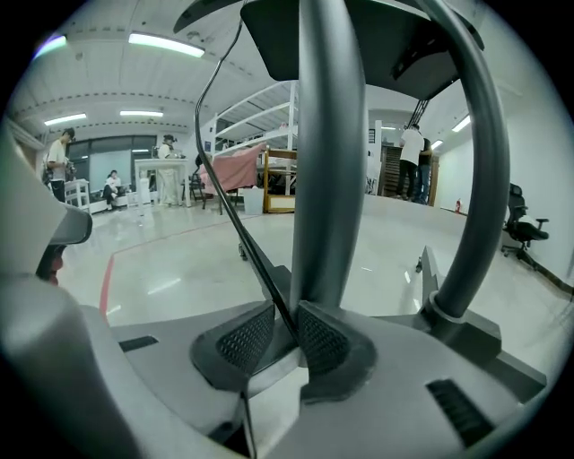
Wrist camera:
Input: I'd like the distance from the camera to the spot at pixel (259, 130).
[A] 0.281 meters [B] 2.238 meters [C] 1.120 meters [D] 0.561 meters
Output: [B] 2.238 meters
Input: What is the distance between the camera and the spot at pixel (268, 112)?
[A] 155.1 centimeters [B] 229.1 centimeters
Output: [A] 155.1 centimeters
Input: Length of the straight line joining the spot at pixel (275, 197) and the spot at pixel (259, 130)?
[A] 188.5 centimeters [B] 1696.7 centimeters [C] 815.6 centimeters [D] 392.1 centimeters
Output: [A] 188.5 centimeters
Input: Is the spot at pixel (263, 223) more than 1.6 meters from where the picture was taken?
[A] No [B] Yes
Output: [A] No
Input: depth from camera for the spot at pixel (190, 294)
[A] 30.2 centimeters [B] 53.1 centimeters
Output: [A] 30.2 centimeters
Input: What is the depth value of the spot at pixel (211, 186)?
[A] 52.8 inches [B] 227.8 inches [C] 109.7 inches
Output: [A] 52.8 inches
